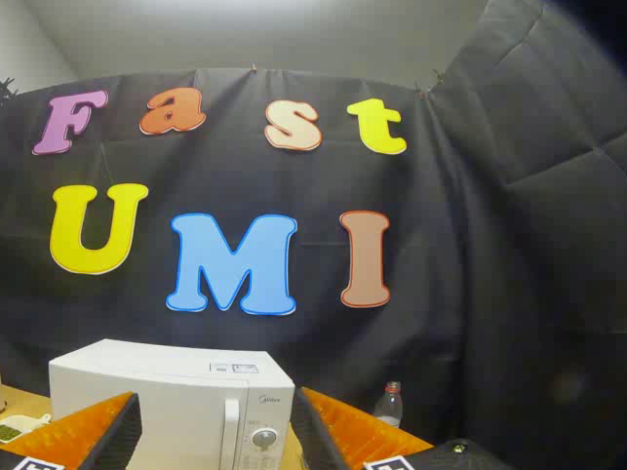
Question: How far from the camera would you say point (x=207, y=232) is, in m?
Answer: Approximately 0.822 m.

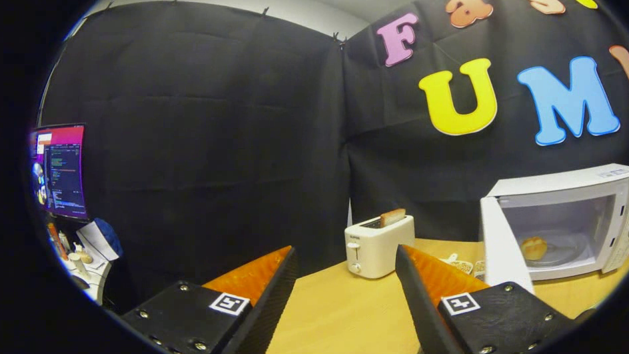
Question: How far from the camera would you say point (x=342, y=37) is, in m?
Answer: Approximately 1.214 m.

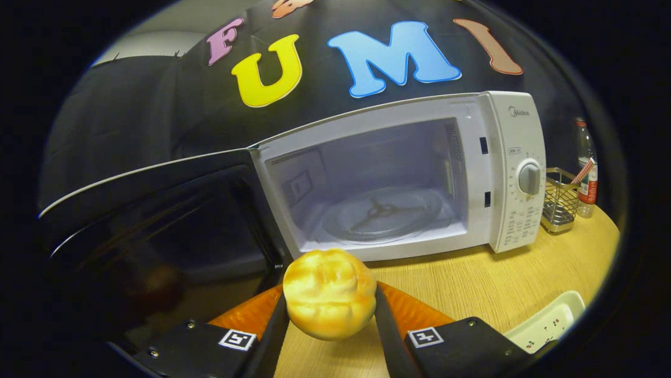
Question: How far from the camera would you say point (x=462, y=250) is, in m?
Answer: Approximately 0.237 m.

